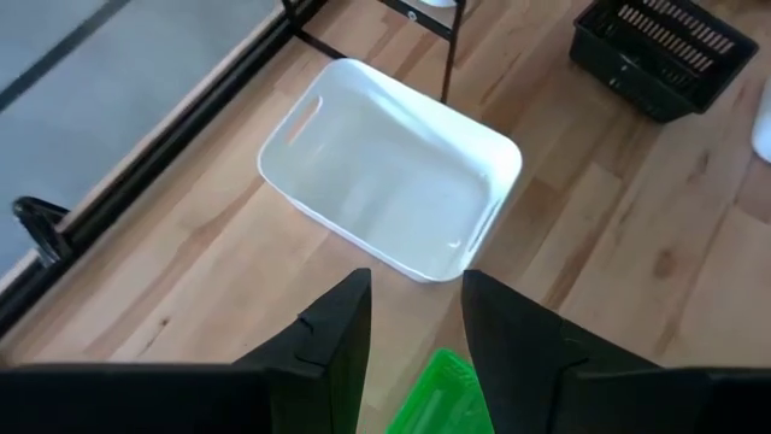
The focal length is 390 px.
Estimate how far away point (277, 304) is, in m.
0.372
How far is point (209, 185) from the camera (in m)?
0.407
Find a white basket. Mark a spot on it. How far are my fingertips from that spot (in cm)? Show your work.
Where the fingertips would meet: at (424, 288), depth ≈ 11.0 cm
White basket: at (392, 181), depth ≈ 40.7 cm
Forward = object depth - fingertip depth = 40.7 - 11.0 = 29.7 cm
Right of the fingertips ≈ -0.6 cm
Down from the fingertips ≈ -5.9 cm
Distance = √(forward² + right² + down²) = √(29.7² + (-0.6)² + (-5.9)²) = 30.3 cm
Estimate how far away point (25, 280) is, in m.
0.365
